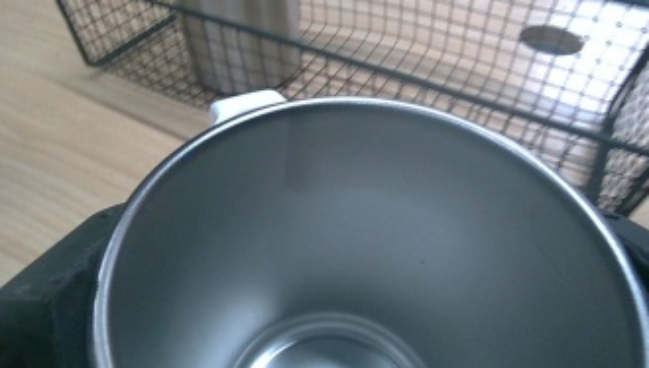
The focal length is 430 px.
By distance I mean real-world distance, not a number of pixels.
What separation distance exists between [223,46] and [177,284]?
23.4cm

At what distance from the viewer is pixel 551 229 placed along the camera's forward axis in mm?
79

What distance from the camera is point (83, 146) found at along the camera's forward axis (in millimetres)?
286

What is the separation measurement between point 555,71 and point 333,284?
30.8 cm

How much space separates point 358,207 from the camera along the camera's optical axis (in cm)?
10.0

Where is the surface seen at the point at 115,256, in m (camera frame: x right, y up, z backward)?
(-0.032, -0.011, -0.064)

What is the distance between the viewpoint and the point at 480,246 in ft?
0.30

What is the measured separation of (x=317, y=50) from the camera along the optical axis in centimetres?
20.7

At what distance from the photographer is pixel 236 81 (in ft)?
1.01

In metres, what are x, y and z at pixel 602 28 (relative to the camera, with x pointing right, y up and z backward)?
(0.241, 0.135, -0.378)

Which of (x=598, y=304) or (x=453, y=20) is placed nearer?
(x=598, y=304)

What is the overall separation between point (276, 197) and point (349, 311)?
39 millimetres

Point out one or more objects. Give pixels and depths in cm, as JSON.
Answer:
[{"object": "steel cup", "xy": [376, 272], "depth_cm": 10.5}]

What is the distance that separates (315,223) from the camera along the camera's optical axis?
0.10 m

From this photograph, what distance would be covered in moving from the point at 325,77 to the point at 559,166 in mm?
172

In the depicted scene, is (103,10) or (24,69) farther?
(103,10)

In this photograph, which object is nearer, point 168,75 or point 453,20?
point 168,75

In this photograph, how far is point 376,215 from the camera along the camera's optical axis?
0.10m
